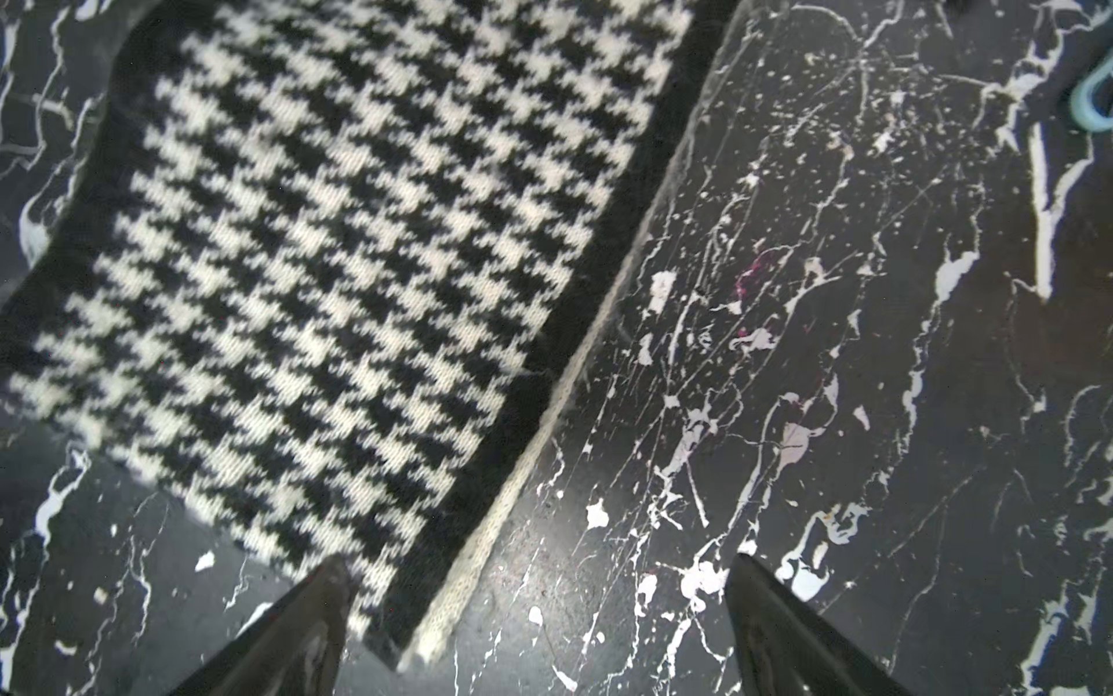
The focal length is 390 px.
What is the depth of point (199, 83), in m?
0.169
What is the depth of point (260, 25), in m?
0.169
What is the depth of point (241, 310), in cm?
16.8
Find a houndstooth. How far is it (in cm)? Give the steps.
Position in the image: (362, 253)
Opposite edges: (150, 83), (545, 319)
Apparent size = sqrt((545 - 150)^2 + (319 - 83)^2) = 460 px
True size: about 19.7 cm
Depth = focal length * true size / apparent size = 390 * 19.7 / 460 = 16.7 cm
